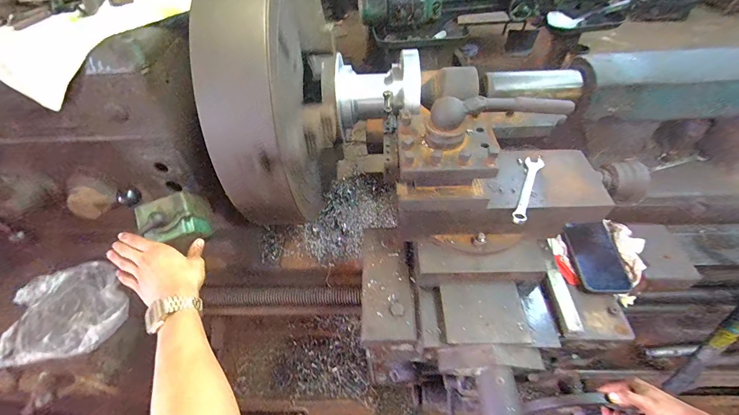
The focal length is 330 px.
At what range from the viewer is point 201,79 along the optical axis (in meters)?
0.426

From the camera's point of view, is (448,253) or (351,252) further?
(351,252)

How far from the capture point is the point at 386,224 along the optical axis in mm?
806

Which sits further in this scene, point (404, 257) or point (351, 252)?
point (351, 252)

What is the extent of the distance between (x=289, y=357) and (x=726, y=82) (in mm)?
1156

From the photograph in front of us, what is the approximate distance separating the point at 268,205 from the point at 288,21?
288 mm

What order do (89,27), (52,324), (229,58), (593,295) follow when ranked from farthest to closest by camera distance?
(52,324) > (593,295) > (89,27) > (229,58)

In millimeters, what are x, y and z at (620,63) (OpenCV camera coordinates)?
(477, -273, 635)

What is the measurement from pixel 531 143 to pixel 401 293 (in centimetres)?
59.4

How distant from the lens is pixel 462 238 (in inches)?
22.80

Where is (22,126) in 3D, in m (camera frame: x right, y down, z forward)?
(-0.560, -0.132, 0.523)

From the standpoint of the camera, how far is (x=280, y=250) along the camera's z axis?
83.1 centimetres

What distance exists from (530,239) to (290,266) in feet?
1.737

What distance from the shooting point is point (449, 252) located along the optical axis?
1.895ft

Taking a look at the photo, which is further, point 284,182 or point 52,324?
point 52,324

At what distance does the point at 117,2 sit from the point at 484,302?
2.532 feet

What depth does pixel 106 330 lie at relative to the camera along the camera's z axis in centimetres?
63.2

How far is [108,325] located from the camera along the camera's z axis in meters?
0.632

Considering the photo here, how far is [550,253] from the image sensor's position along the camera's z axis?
615 mm

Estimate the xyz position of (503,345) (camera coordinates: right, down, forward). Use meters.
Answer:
(0.204, 0.210, 0.506)

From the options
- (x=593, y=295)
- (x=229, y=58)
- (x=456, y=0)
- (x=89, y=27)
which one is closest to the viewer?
(x=229, y=58)

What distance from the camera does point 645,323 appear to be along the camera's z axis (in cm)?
101.3

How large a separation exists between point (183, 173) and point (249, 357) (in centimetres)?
64.4
